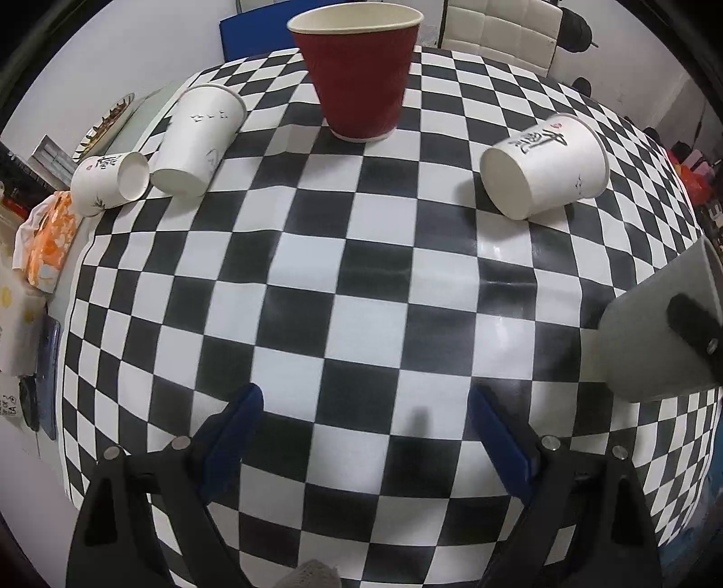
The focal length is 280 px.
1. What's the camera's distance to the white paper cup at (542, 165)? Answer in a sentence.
The estimated depth of the white paper cup at (542, 165) from the camera is 5.0 inches.
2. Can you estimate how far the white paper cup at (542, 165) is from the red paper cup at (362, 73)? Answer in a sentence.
A straight line from the red paper cup at (362, 73) to the white paper cup at (542, 165) would be 4.9 inches long.
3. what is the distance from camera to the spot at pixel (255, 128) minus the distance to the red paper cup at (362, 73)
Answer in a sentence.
Subtracting the depth of the red paper cup at (362, 73) from that of the spot at pixel (255, 128) gives 3.4 inches.
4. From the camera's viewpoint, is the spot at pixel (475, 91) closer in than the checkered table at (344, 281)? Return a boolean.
false
